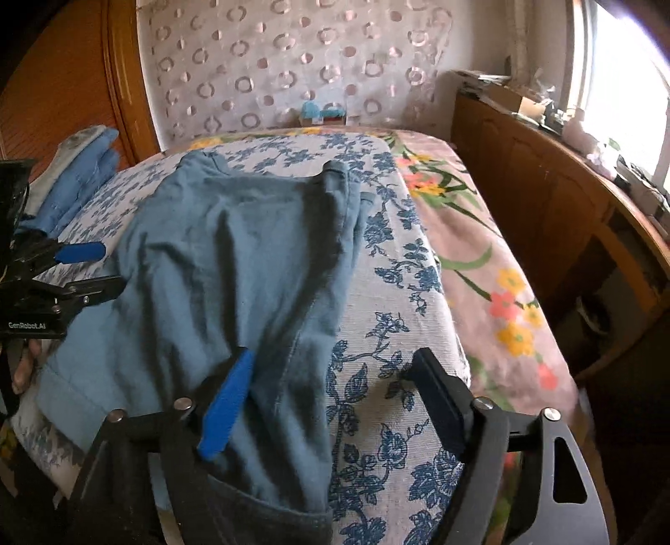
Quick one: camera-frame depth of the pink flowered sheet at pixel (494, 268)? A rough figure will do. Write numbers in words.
fifty-three centimetres
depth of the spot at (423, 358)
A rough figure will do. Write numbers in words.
ten centimetres
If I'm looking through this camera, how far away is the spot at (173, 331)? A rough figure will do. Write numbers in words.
twelve centimetres
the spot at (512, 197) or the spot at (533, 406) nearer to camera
the spot at (533, 406)
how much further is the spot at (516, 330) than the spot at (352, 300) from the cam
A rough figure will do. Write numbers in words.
twenty-seven centimetres
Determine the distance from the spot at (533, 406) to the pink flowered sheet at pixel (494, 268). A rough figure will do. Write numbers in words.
thirty-three centimetres
